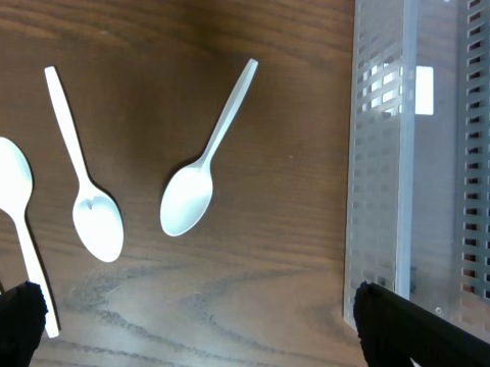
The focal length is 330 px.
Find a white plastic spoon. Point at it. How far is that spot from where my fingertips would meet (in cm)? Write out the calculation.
Where the fingertips would meet: at (193, 301), depth ~ 9.5 cm
White plastic spoon: at (97, 217), depth ~ 27.6 cm
Ahead = object depth - fingertip depth = 27.6 - 9.5 = 18.1 cm
Right of the fingertips ~ -8.2 cm
Down from the fingertips ~ -0.6 cm
Distance = sqrt(ahead**2 + right**2 + down**2) = sqrt(18.1**2 + (-8.2)**2 + (-0.6)**2) = 19.9 cm
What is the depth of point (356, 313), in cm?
9.5
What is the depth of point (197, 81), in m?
0.289
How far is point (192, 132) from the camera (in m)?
0.287
